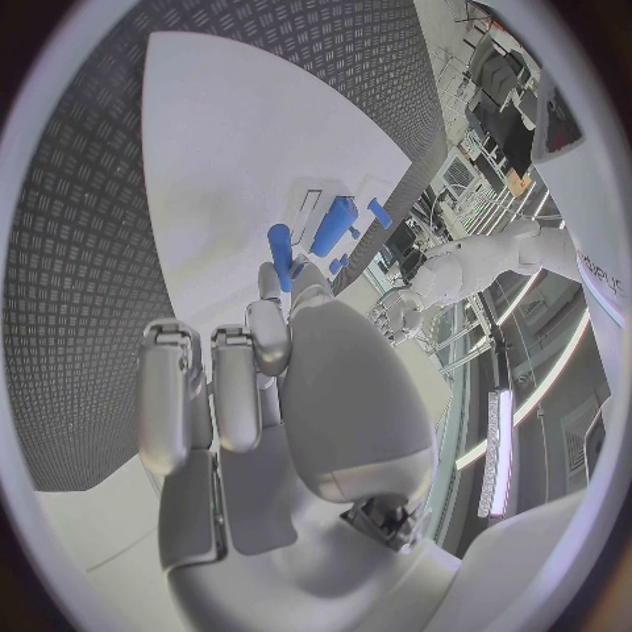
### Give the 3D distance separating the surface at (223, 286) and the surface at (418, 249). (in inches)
66.1

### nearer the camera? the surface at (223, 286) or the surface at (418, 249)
surface at (223, 286)

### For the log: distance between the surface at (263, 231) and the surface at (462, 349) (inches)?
98.1

